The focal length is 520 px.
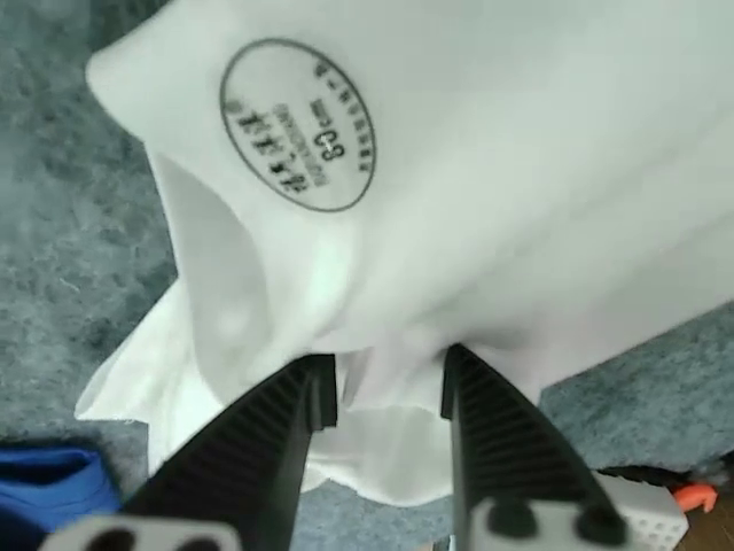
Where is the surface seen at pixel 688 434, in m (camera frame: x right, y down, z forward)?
(0.129, 0.063, 0.206)

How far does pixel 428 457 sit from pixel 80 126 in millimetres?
130

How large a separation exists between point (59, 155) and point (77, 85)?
1.5 centimetres

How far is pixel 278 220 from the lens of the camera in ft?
0.334

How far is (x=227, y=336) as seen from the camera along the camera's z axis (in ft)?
0.390

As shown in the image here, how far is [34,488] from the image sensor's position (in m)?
0.143

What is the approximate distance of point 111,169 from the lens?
107 mm

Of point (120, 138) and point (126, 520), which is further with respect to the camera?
point (120, 138)

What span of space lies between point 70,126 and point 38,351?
6.2cm

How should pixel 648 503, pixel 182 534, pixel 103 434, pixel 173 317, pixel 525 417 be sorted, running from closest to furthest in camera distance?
pixel 182 534 < pixel 525 417 < pixel 173 317 < pixel 103 434 < pixel 648 503

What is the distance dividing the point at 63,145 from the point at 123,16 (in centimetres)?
2.8

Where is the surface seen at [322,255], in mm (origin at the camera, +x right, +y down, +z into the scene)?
(-9, -4, 106)

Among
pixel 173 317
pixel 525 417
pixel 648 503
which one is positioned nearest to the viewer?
pixel 525 417

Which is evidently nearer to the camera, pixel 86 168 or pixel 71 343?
pixel 86 168

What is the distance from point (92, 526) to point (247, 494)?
0.023 metres

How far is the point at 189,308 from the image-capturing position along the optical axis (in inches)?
4.60

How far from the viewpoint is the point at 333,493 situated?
18.5cm

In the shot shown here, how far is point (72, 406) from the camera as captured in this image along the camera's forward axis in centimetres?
14.4

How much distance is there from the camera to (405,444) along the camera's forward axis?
0.163m

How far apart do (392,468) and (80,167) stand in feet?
0.396

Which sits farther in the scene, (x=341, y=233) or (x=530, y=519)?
(x=341, y=233)

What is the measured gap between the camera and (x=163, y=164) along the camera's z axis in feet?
0.320

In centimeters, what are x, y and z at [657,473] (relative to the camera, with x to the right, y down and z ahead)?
(12.4, 8.3, 22.0)
